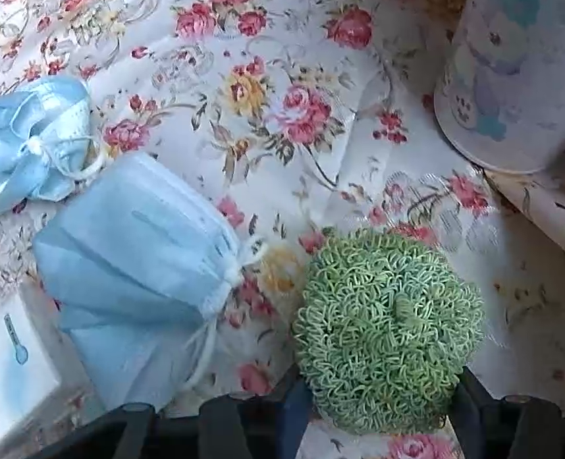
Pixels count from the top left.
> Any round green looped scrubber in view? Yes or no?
yes
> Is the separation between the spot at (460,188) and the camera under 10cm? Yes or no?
no
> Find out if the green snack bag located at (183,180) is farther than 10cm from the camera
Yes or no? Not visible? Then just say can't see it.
can't see it
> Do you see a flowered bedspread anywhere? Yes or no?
yes
